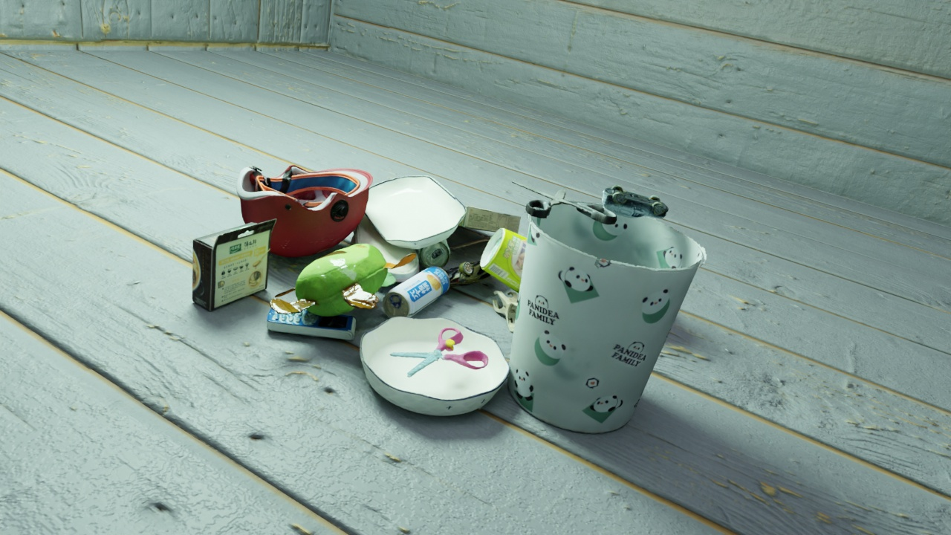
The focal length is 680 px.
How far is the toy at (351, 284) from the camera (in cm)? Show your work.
Opposite edges: (271, 305), (415, 255)
Physical size ~ 22.6 cm
Size in pixels = sqrt((415 - 271)**2 + (305 - 255)**2) = 152 px
Distance = focal length * physical size / size in pixels = 680 * 22.6 / 152 = 101.1 cm
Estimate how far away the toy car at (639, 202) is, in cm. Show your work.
Opposite edges: (602, 195), (667, 213)
Physical size ~ 9.1 cm
Size in pixels = sqrt((667 - 602)**2 + (213 - 195)**2) = 67 px
Distance = focal length * physical size / size in pixels = 680 * 9.1 / 67 = 92.4 cm
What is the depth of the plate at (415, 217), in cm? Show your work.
Opposite edges: (365, 212), (465, 212)
Physical size ~ 18.6 cm
Size in pixels = 465 - 365 = 100 px
Distance = focal length * physical size / size in pixels = 680 * 18.6 / 100 = 126.5 cm
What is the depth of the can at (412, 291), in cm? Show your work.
Opposite edges: (384, 312), (447, 274)
Physical size ~ 12.0 cm
Size in pixels = sqrt((447 - 384)**2 + (312 - 274)**2) = 74 px
Distance = focal length * physical size / size in pixels = 680 * 12.0 / 74 = 110.3 cm
